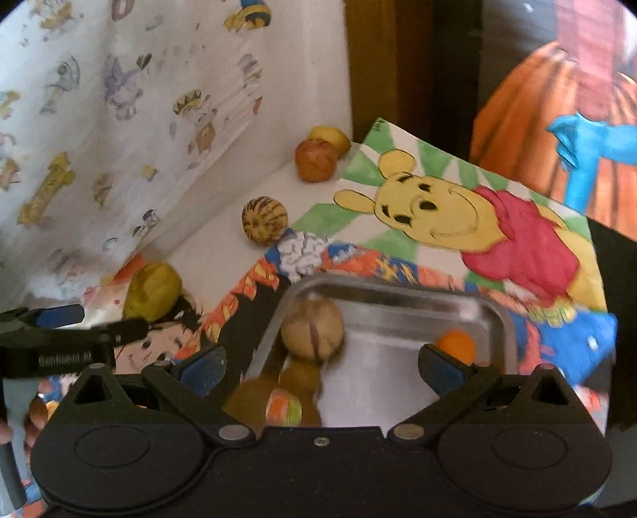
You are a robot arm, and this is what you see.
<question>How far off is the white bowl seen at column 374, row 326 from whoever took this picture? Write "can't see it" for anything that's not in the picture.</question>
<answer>can't see it</answer>
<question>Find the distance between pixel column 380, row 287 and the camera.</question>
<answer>0.254 m</answer>
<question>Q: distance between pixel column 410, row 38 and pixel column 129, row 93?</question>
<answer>0.402 m</answer>
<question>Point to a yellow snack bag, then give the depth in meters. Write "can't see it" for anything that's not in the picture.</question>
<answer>can't see it</answer>
